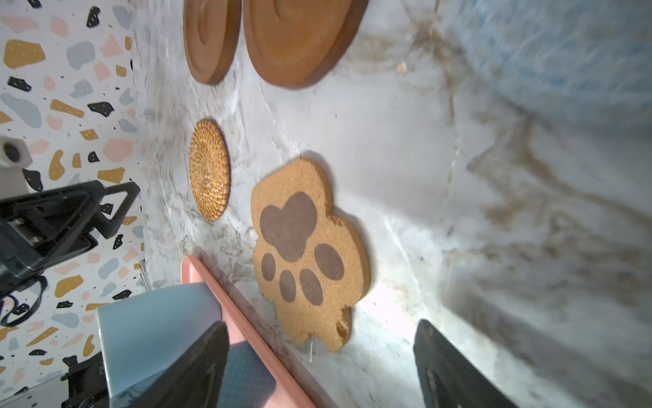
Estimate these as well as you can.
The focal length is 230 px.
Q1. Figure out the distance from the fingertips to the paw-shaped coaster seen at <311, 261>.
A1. Distance is 59 mm.

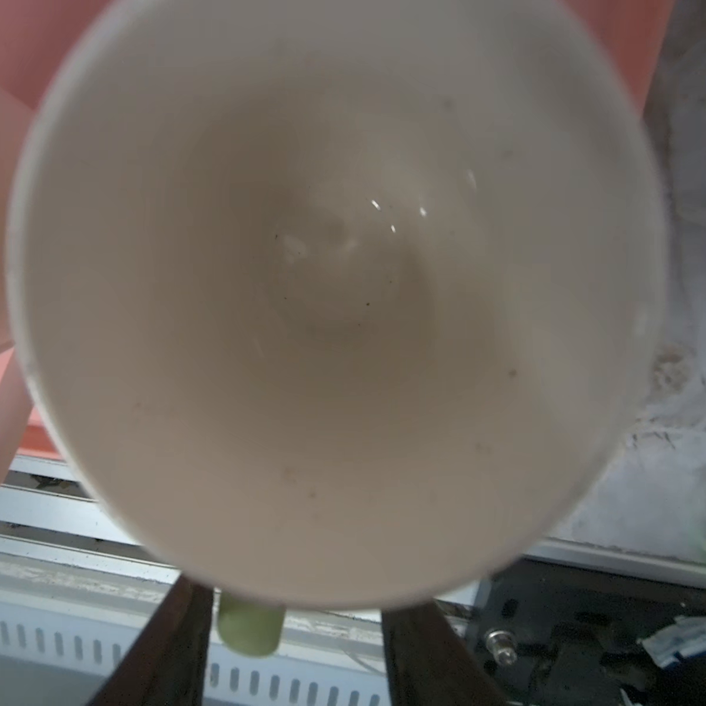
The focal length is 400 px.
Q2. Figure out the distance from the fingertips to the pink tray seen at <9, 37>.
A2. Distance is 188 mm.

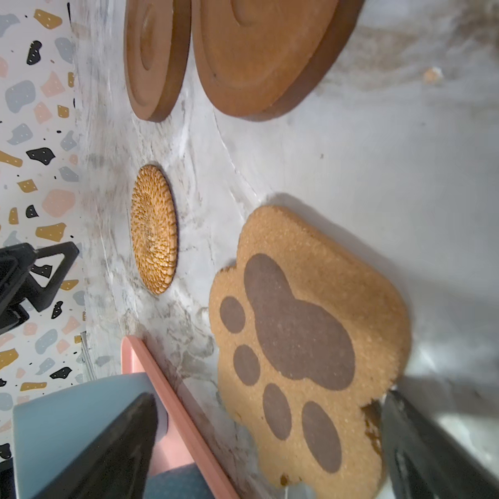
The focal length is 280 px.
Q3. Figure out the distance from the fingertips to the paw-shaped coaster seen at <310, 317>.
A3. Distance is 34 mm.

